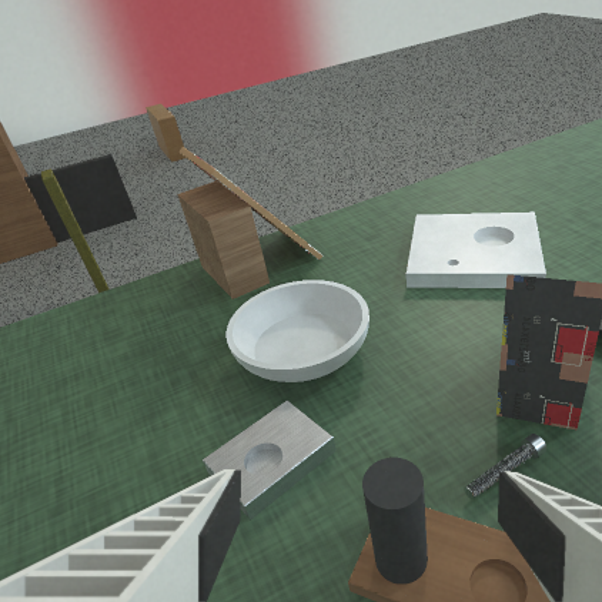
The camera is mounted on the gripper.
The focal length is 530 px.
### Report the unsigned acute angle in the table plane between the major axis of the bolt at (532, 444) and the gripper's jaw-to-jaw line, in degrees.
~33°

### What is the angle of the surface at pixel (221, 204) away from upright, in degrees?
~90°

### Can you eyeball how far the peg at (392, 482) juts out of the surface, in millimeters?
~61 mm

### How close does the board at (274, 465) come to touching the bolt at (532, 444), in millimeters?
~80 mm

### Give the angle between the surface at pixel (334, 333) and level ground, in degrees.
~0°

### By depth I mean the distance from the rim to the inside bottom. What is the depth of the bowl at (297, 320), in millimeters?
~22 mm

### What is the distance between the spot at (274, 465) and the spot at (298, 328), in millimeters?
~128 mm

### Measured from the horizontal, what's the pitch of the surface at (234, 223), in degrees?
~90°

